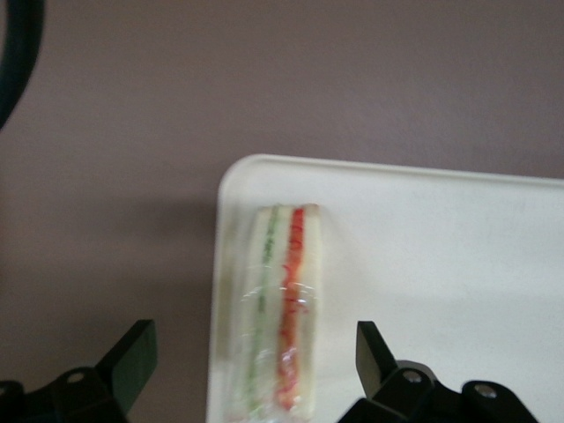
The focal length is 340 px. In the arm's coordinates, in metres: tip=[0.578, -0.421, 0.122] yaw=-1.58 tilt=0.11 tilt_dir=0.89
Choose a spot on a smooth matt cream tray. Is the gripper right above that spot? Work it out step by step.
Smooth matt cream tray: at (441, 264)
Going straight down, the gripper lands at: (273, 287)
Offset right in the picture ≈ 0.127 m
Offset up in the picture ≈ 0.002 m
Picture right, in the arm's axes = (cos(yaw), sin(yaw)) = (cos(-1.58), sin(-1.58)) = (-0.009, -1.000)
Picture up, in the arm's axes = (-sin(yaw), cos(yaw)) = (1.000, -0.009)
Move = offset right × picture right + offset up × picture up = 0.127 × (-0.009, -1.000) + 0.002 × (1.000, -0.009) = (0.001, -0.127) m
Goal = tip + move = (0.578, -0.421) + (0.001, -0.127) = (0.579, -0.548) m
Distance to move = √(0.001² + (-0.127)²) = 0.127 m
Lined up (within 0.02 m)? 0.127 ≥ 0.02, so no
